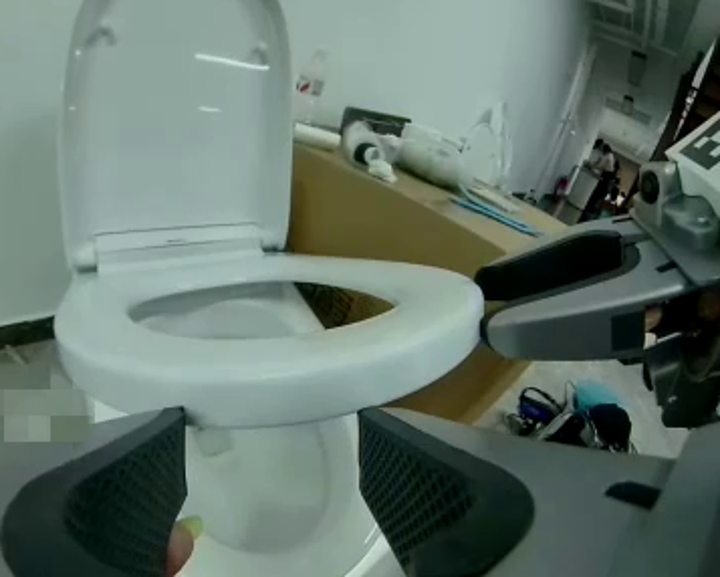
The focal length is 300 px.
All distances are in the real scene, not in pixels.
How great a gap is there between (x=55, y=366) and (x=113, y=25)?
0.849 meters

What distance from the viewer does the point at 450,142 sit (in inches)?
42.65

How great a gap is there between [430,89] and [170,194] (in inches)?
47.58

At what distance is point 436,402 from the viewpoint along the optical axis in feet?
1.482

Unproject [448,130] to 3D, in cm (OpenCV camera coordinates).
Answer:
(48.0, -78.3, 145.9)

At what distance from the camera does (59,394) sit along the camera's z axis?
508 millimetres

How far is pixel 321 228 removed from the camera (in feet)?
1.791

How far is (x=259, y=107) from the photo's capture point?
0.455m

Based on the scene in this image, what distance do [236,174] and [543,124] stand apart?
126.58 inches

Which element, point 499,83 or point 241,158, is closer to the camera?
point 241,158

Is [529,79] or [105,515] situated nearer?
[105,515]

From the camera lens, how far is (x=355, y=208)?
0.490 m

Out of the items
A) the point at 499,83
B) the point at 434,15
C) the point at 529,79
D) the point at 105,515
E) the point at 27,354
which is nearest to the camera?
the point at 105,515

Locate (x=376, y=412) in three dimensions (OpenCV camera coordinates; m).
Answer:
(0.006, 0.039, 0.095)

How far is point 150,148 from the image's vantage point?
1.189 feet

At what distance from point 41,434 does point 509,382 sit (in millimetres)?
911

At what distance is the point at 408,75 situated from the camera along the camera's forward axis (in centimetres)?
104.2

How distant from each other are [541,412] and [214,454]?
1006 millimetres

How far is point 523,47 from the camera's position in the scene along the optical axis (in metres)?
1.599

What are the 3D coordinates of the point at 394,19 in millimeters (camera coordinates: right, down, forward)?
(172, -899, 837)

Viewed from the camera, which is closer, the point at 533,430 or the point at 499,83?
the point at 533,430

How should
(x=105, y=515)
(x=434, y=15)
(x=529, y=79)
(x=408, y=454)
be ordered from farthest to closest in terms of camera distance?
(x=529, y=79)
(x=434, y=15)
(x=408, y=454)
(x=105, y=515)

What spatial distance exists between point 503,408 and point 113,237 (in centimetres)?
125.9
